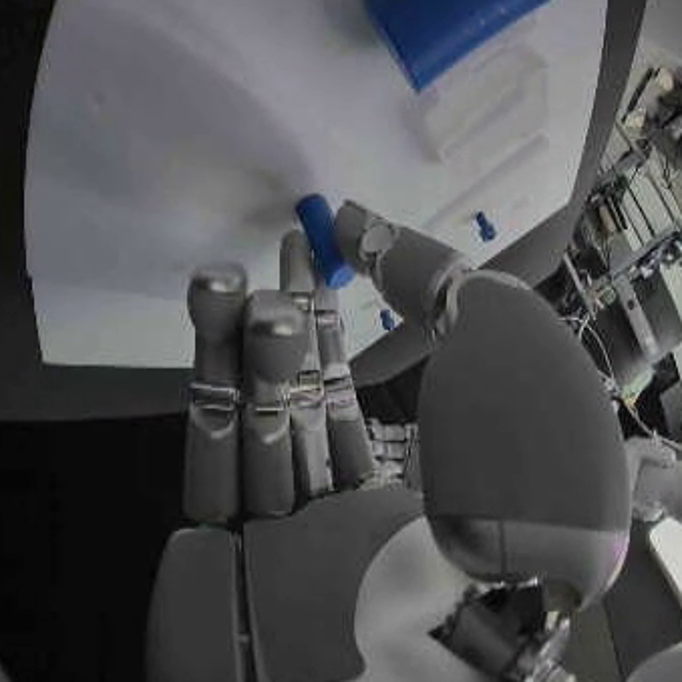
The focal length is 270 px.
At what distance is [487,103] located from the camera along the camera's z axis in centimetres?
11.2

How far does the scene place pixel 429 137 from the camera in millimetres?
127

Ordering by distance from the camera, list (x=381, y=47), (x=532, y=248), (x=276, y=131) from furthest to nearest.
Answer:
1. (x=532, y=248)
2. (x=276, y=131)
3. (x=381, y=47)

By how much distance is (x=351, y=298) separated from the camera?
264 mm

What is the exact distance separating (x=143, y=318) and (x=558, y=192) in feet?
1.303

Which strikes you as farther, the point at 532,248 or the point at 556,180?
the point at 532,248

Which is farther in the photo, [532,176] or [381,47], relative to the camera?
[532,176]

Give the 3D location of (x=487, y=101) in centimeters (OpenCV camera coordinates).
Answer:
(7.8, -10.7, 11.1)

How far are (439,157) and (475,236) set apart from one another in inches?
4.75

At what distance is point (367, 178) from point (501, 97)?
0.088 metres

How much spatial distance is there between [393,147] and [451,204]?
0.080m

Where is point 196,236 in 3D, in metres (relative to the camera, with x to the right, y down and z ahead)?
(-0.077, -0.043, 0.128)

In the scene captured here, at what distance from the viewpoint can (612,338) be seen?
839mm

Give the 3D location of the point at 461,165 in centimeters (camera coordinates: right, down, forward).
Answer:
(7.8, -9.4, 15.2)

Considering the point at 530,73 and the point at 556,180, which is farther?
the point at 556,180

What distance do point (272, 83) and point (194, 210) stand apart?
6.0 centimetres

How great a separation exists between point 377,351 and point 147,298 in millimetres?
408

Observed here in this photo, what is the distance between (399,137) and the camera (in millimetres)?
123

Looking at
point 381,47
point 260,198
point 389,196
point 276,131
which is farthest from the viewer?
point 389,196

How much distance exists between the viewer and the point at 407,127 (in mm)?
118

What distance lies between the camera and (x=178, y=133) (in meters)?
0.083

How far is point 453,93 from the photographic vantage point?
10.5 cm

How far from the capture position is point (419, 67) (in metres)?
0.067
